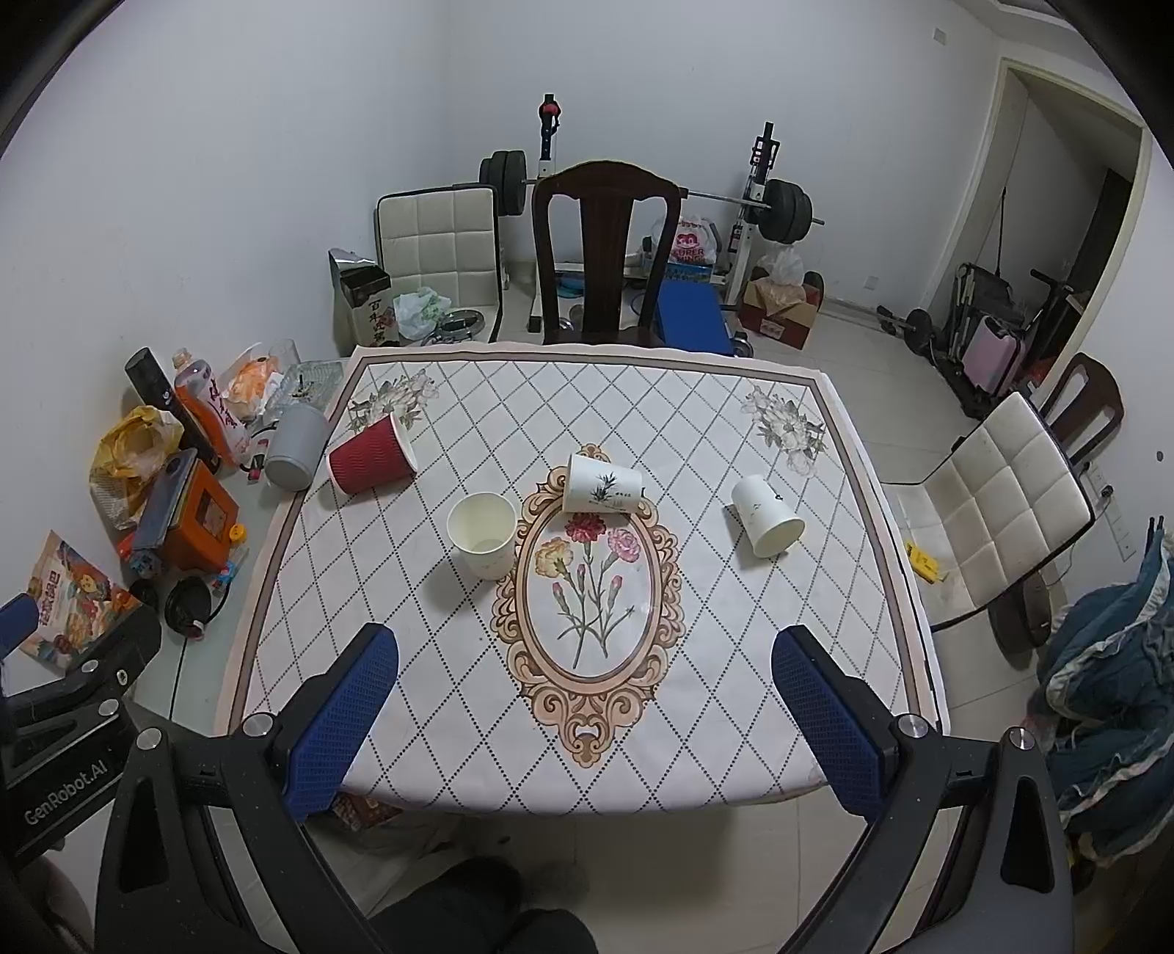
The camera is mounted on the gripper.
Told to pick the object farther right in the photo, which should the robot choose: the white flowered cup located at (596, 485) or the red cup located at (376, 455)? the white flowered cup
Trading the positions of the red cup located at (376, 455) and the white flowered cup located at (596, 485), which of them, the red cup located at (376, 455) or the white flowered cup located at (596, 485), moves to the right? the red cup
